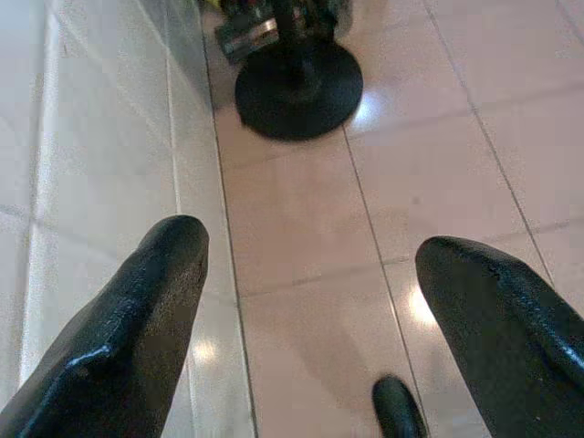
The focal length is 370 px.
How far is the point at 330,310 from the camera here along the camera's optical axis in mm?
710

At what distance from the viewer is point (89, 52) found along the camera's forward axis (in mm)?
352

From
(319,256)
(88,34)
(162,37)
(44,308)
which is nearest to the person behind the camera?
(44,308)

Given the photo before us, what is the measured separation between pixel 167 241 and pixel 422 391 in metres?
0.69

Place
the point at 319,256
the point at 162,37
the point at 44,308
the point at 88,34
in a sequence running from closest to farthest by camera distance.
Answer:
the point at 44,308 < the point at 88,34 < the point at 162,37 < the point at 319,256

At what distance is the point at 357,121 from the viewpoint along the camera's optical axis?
845 millimetres

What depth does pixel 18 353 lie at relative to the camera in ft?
0.70

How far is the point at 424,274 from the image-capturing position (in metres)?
0.10

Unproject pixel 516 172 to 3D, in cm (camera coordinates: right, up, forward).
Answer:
(46.0, 9.6, 76.8)

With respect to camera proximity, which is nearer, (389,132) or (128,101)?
(128,101)

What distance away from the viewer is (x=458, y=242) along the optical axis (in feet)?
0.29

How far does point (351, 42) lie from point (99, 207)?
78.0cm

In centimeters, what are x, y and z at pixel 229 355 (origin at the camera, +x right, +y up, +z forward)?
(-11.2, -23.5, 63.6)

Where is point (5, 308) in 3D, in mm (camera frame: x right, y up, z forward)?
(-165, -52, 211)

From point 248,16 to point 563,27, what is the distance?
72.8cm

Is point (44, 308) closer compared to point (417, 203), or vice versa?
point (44, 308)

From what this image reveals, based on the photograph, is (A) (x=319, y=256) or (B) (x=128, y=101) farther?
(A) (x=319, y=256)

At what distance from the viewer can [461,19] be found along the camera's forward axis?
88.3 cm

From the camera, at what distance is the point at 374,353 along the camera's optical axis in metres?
0.68

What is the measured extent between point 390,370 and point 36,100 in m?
0.65

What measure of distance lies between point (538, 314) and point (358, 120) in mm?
825

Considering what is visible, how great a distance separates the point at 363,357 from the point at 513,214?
0.41 m

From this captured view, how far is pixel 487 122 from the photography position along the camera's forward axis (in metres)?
0.81
